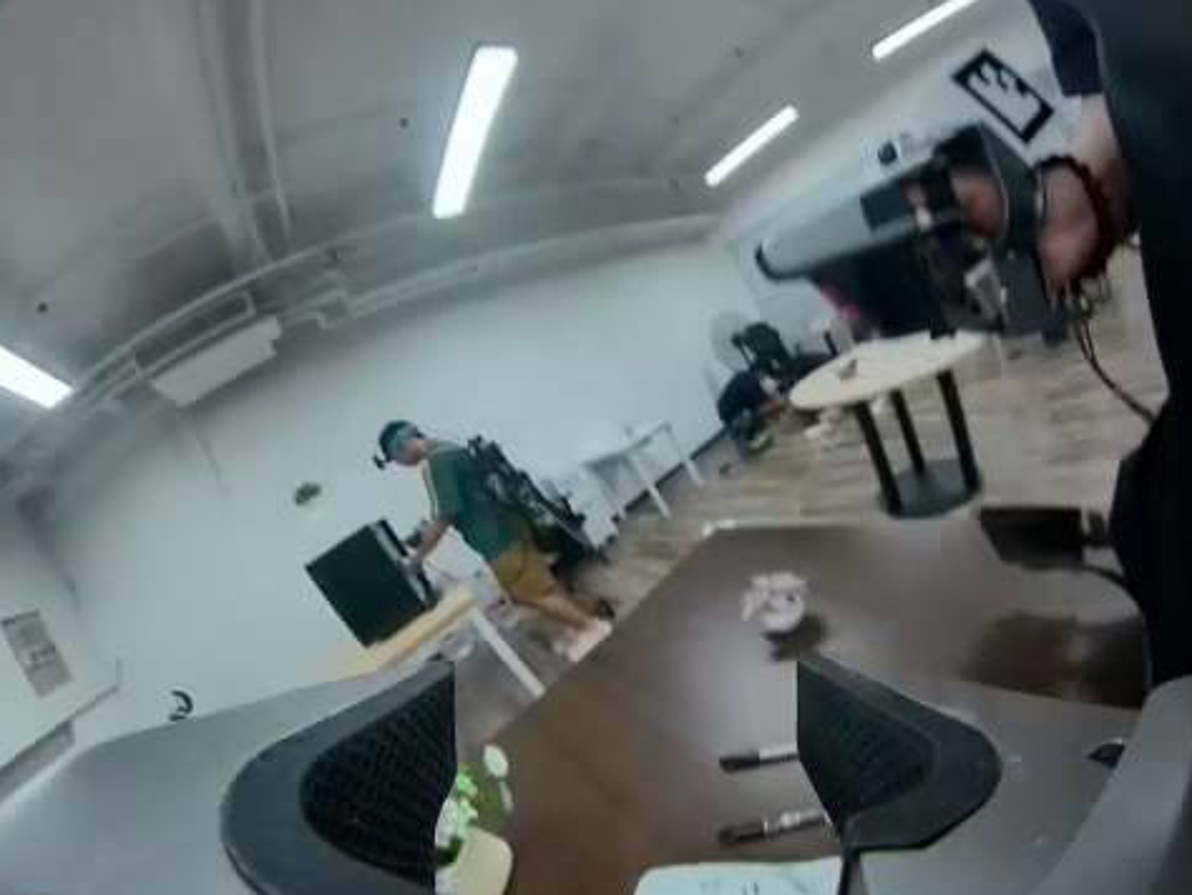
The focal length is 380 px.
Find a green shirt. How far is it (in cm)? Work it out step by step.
Location: (486, 526)
Endpoints: (433, 457), (502, 552)
Size in the image = √((502 − 433)² + (552 − 457)²) = 117 px
Real size ≈ 60.7 cm
Depth = focal length × real size ÷ size in the image = 380 × 60.7 ÷ 117 = 197.1 cm
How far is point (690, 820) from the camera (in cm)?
32.8
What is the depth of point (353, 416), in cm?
272.2
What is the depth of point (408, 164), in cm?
222.9
